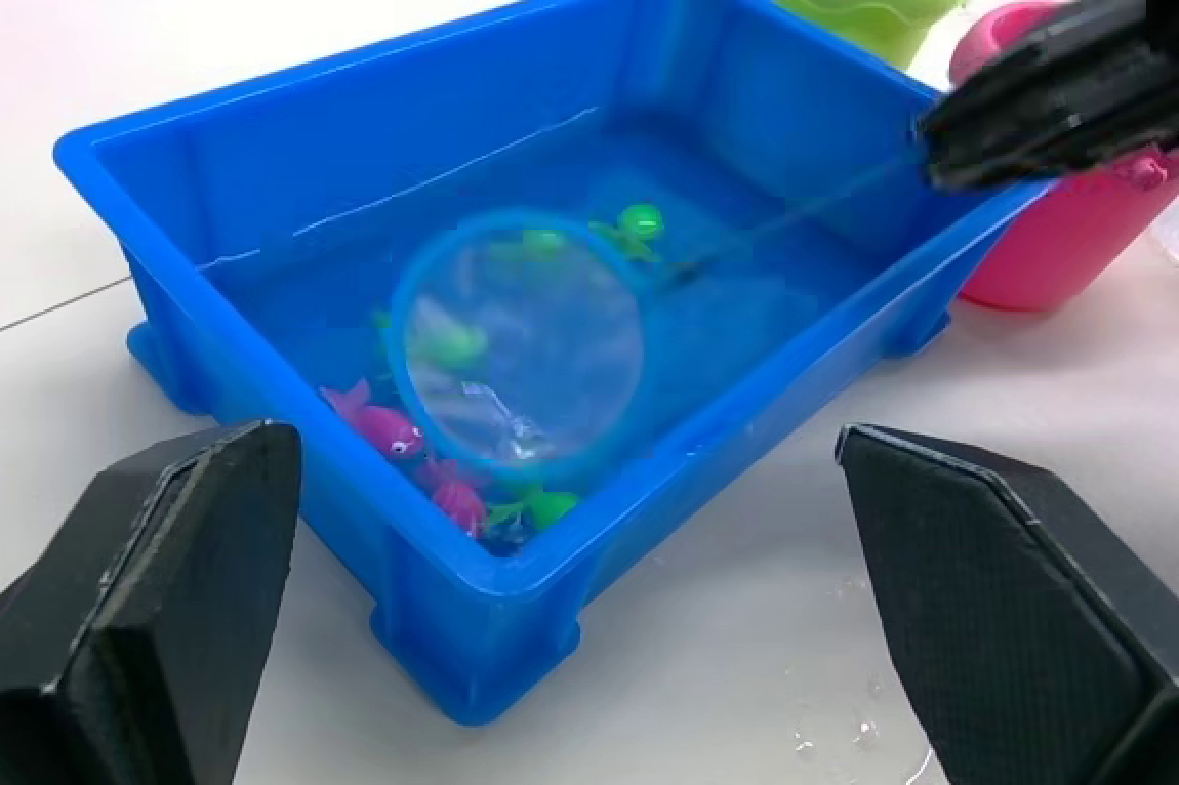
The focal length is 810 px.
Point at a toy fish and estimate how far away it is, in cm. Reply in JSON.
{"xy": [544, 503], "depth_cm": 24.8}
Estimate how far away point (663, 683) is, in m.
0.24
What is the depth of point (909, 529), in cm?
8.4
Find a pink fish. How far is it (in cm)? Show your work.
Position in the image: (437, 476)
Opposite edges: (424, 465), (486, 516)
Size in pixels = √((486 − 424)² + (516 − 465)²) = 80 px
True size ≈ 2.4 cm
Depth = focal length × true size ÷ size in pixels = 810 × 2.4 ÷ 80 = 24.3 cm
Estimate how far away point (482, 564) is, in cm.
17.1
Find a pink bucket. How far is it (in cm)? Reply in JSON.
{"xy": [1071, 234], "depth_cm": 33.1}
